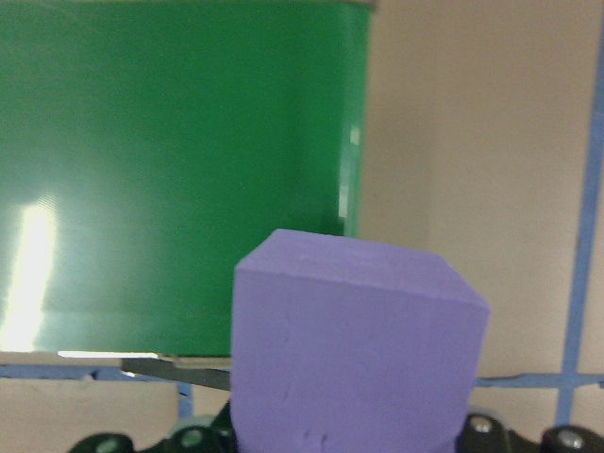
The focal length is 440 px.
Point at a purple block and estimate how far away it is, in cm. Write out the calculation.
Location: (360, 334)
Opposite edges: (232, 340), (480, 346)
Apparent size = sqrt((480 - 232)^2 + (346 - 340)^2) = 248 px
True size: about 6.0 cm
Depth = focal length * true size / apparent size = 440 * 6.0 / 248 = 10.6 cm
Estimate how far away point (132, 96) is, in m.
0.178
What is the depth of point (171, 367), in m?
0.217
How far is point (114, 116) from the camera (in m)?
0.180
